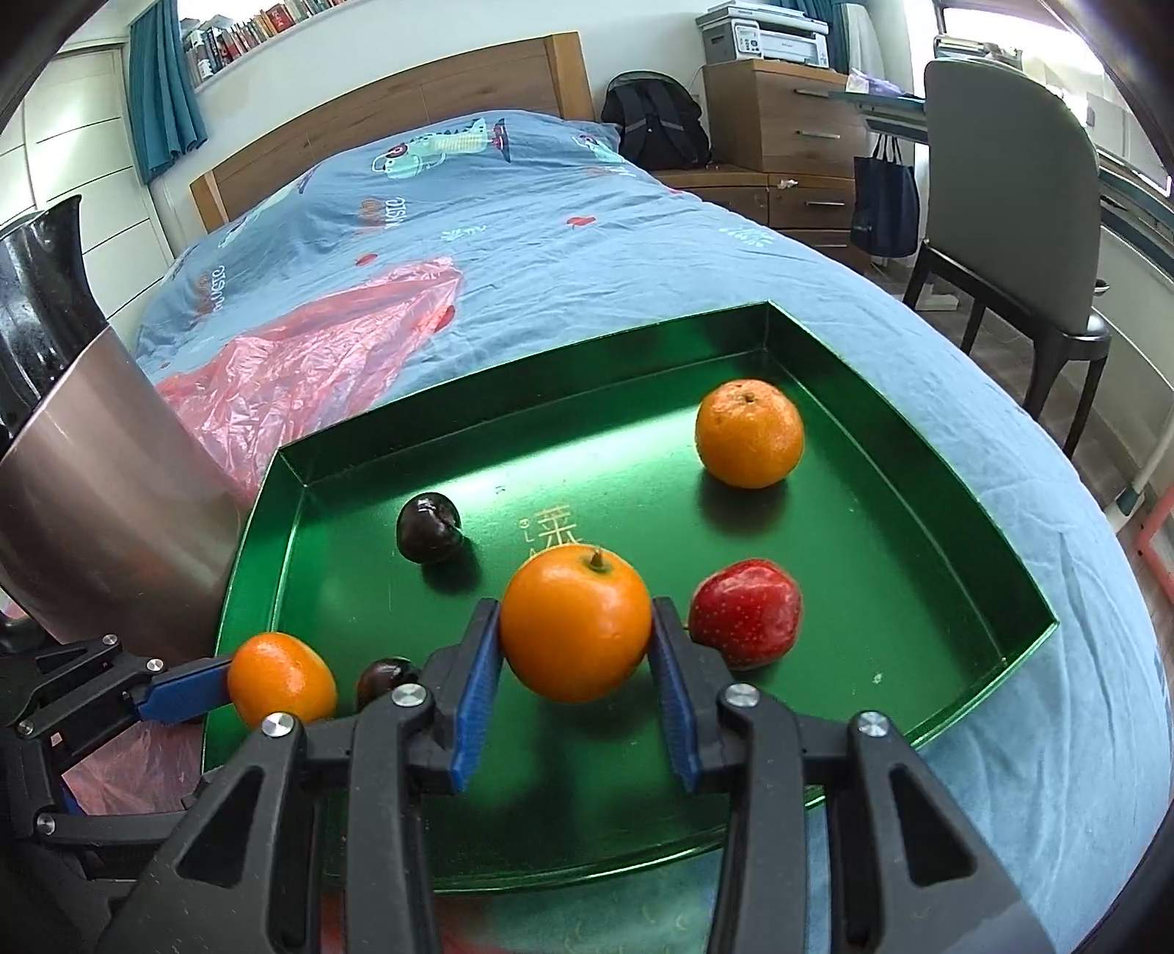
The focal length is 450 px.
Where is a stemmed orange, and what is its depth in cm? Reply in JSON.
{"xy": [577, 624], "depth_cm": 9.8}
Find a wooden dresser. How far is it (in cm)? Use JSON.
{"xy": [786, 140], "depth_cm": 100.7}
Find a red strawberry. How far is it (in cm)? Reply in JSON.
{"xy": [745, 613], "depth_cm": 11.5}
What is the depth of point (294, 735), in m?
0.062
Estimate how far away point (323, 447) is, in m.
0.228
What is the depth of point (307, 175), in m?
0.848
